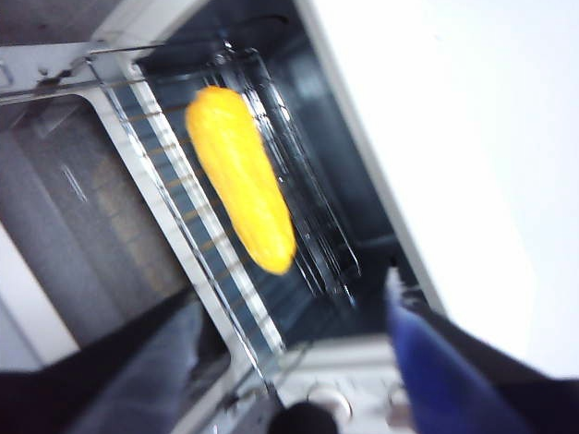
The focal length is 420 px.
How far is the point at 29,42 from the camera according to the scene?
0.946ft

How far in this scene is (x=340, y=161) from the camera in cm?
44.7

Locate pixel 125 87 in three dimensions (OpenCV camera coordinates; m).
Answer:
(-0.119, -0.094, 0.304)

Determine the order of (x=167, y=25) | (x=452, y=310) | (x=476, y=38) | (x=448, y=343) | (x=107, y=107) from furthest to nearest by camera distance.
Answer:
(x=476, y=38), (x=107, y=107), (x=167, y=25), (x=452, y=310), (x=448, y=343)

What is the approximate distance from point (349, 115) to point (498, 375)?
178 mm

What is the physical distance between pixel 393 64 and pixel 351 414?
0.23 metres

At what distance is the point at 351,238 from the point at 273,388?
186 millimetres

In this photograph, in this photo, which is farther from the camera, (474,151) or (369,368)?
(474,151)

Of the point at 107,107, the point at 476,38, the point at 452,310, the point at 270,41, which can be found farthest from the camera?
the point at 270,41

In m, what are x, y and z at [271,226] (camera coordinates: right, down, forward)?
(-0.012, 0.007, 0.286)

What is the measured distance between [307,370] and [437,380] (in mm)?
271

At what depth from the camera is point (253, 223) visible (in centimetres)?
28.7

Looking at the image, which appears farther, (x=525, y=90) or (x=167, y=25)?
(x=525, y=90)

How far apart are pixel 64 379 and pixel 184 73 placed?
0.33 m

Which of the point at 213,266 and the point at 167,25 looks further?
the point at 213,266

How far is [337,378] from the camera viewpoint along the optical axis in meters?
0.08

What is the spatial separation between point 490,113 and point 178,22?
10.90 inches

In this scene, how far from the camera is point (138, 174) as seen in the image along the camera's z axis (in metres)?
0.32

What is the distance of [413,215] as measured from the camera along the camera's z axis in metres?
0.23

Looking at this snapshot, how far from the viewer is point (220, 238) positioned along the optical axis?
320 mm

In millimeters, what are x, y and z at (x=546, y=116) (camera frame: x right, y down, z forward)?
(225, -88, 362)

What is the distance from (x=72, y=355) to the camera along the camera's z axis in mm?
66

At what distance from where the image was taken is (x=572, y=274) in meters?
0.40
